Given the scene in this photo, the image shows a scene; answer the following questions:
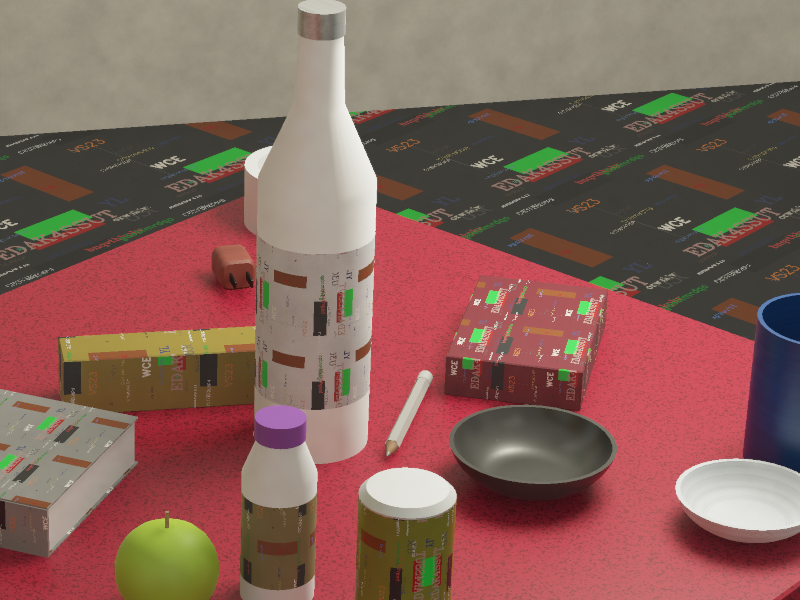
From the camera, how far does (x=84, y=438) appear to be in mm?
1657

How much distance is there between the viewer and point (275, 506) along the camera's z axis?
4.959 ft

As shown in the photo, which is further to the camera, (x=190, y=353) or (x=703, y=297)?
(x=703, y=297)

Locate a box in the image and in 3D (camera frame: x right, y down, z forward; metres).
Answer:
[527,343], at (0.089, 0.030, 1.817)

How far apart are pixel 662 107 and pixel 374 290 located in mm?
2544

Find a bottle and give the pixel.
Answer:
(317, 251)

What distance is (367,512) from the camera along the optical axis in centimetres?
139.7

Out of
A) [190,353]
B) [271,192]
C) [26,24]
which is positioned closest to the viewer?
[271,192]

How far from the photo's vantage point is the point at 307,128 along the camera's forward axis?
163.0 cm

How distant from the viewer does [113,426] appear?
1.673 meters

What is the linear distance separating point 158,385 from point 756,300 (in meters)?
2.088

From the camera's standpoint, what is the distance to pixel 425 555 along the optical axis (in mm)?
1398

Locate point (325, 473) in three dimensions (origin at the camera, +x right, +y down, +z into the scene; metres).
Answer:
(-0.048, 0.113, 1.698)

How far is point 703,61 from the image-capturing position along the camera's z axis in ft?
14.817

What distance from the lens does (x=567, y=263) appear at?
3830mm

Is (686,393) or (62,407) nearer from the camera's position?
(62,407)

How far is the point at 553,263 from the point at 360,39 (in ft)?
2.231

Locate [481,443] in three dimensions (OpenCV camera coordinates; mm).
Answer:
(54, 94, 1718)

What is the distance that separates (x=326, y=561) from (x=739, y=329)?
2.117m
